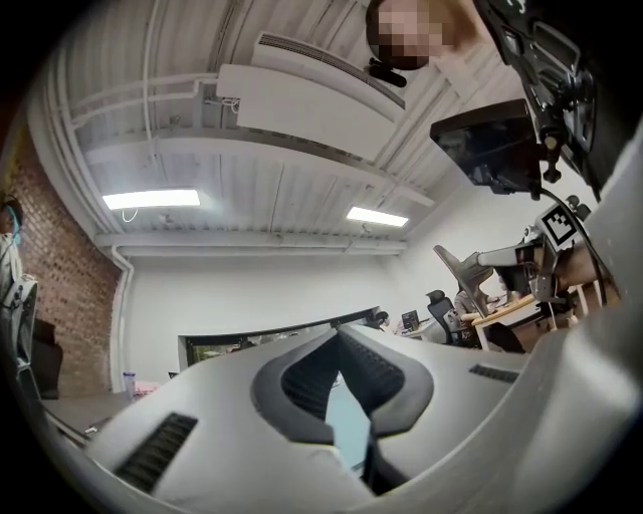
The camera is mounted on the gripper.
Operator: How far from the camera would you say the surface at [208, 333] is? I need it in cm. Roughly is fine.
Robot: 152 cm
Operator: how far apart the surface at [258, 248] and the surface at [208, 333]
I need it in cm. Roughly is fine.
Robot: 132 cm
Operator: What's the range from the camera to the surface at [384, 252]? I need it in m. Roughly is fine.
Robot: 3.01 m
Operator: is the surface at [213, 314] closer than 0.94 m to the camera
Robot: Nope
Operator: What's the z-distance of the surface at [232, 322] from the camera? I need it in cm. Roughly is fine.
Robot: 174 cm
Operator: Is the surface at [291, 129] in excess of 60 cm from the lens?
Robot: Yep
